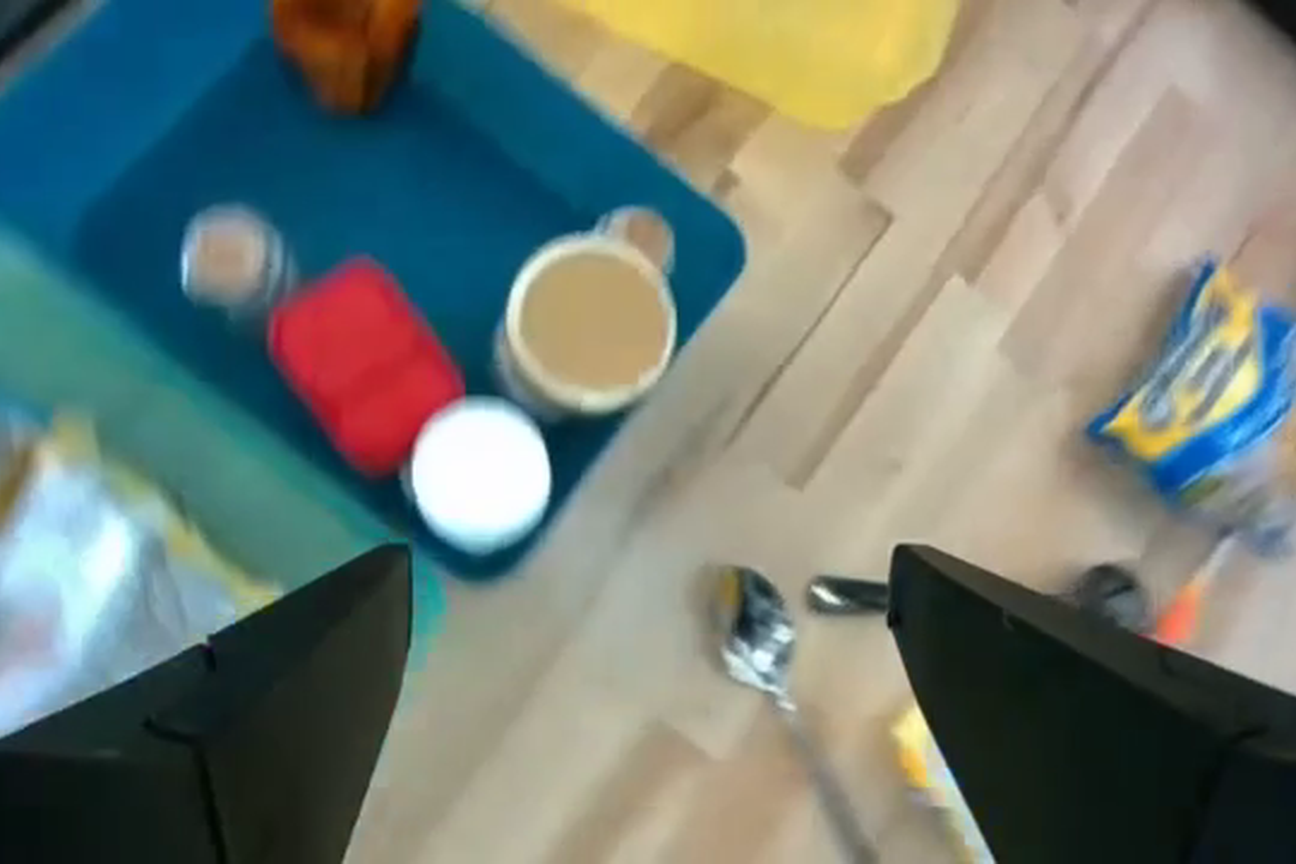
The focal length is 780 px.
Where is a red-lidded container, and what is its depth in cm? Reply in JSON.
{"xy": [358, 356], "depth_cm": 27.3}
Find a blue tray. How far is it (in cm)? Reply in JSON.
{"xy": [162, 121], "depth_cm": 34.5}
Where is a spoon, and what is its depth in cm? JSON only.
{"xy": [754, 620], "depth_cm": 35.6}
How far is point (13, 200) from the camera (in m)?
0.30
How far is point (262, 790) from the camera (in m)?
0.07
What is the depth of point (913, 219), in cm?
42.1
